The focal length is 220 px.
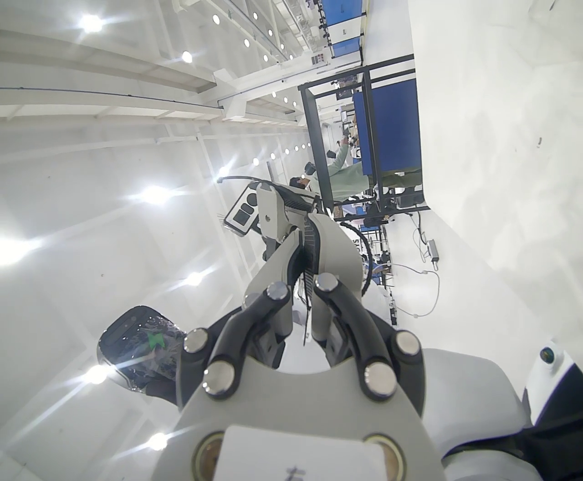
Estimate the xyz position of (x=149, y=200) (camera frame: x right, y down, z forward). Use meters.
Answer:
(-2.485, -0.471, 3.474)

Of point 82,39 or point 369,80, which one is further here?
point 82,39

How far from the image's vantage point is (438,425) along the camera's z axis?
341 mm

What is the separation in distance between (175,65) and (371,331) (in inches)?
202.17

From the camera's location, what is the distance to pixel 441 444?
331 mm

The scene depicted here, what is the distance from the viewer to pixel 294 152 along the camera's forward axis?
721.8 centimetres

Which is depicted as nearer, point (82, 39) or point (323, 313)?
point (323, 313)

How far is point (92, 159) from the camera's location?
2877 millimetres

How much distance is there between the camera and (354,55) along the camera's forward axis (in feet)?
15.532

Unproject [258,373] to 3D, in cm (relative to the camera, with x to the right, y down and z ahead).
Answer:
(-1.2, 4.2, 6.2)

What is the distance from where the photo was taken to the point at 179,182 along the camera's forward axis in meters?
3.990

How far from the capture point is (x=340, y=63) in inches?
189.96

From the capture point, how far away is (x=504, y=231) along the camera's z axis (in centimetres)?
30.5

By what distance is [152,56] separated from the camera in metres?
3.274

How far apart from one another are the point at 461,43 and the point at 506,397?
605 mm

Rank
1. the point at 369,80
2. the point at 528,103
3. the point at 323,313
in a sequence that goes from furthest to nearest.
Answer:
the point at 369,80 → the point at 528,103 → the point at 323,313

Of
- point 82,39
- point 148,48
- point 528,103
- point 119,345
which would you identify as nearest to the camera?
point 528,103

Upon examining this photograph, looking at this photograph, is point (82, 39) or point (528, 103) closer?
point (528, 103)

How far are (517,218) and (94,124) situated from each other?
454.4 cm

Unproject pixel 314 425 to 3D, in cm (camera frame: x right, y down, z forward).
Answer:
(0.4, 4.8, 5.1)

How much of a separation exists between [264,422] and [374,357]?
0.114 feet

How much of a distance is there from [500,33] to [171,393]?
86.4 centimetres

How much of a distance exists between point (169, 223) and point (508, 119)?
4.329m
